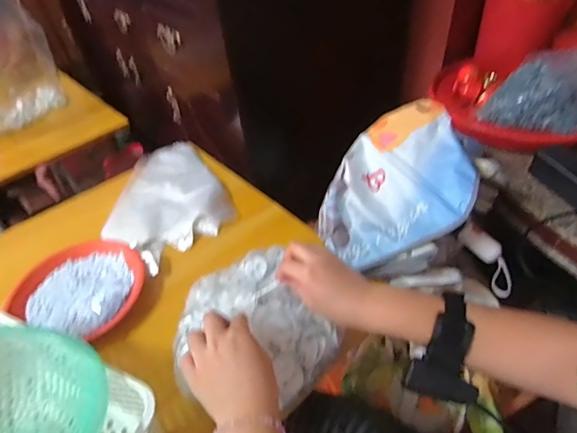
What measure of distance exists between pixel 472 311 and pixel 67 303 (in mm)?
561

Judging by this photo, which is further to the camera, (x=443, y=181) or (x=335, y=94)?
(x=335, y=94)

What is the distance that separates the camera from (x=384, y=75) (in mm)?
1059

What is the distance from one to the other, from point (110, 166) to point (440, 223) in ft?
4.649

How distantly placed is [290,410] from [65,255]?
474mm

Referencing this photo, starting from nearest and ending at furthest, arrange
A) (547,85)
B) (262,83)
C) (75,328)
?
(75,328)
(547,85)
(262,83)

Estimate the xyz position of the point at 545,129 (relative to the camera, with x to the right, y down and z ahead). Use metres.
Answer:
(0.483, -0.164, 0.702)

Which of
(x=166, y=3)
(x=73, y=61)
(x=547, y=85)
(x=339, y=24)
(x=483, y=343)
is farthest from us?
(x=73, y=61)

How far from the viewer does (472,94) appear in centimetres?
85.9

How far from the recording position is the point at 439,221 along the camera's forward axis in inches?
20.59

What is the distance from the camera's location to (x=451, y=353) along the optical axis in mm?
374

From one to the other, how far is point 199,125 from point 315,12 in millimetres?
414

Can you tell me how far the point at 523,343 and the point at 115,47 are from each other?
1435 mm

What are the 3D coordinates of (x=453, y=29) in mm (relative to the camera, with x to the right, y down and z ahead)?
(426, -482, 975)

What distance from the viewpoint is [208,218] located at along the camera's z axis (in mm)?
709

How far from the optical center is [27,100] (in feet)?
3.975

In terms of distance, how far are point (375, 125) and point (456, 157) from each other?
14.4 centimetres

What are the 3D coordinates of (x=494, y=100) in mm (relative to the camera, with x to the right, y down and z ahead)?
(401, -226, 732)

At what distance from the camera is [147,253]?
64.9 cm

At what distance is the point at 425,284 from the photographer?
0.582m

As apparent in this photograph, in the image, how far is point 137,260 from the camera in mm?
643

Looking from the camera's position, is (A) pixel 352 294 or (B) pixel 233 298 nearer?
(A) pixel 352 294

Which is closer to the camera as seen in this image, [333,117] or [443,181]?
[443,181]
